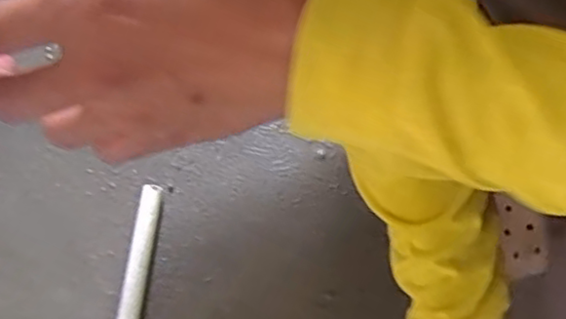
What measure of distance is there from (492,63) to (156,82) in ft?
0.39

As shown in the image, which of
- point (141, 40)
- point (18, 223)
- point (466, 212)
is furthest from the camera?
point (18, 223)

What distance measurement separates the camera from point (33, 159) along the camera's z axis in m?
0.64

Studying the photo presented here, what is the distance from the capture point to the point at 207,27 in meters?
0.23

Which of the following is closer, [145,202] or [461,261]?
[461,261]

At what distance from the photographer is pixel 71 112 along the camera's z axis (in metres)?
0.26

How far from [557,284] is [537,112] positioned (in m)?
0.09

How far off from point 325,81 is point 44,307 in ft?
1.56

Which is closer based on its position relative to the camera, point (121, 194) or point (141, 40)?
point (141, 40)

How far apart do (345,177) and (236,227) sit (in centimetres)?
12.4

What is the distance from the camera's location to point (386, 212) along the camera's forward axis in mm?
439

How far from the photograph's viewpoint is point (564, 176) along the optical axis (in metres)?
0.22

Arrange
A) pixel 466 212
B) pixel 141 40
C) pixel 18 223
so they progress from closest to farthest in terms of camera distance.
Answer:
pixel 141 40 < pixel 466 212 < pixel 18 223

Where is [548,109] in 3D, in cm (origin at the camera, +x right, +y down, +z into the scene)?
(8.5, -1.6, 21.7)

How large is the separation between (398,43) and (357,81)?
19 millimetres

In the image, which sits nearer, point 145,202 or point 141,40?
point 141,40

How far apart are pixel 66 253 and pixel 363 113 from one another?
47.1 centimetres

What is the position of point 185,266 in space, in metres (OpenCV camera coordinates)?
(-0.097, 0.106, 0.635)

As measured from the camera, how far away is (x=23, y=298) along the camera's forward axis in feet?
1.99

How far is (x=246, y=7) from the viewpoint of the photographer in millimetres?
235

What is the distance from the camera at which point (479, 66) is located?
0.22m

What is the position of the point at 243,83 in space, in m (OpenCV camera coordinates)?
(-0.015, -0.028, 0.243)

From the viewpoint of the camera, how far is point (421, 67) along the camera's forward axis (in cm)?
22.2
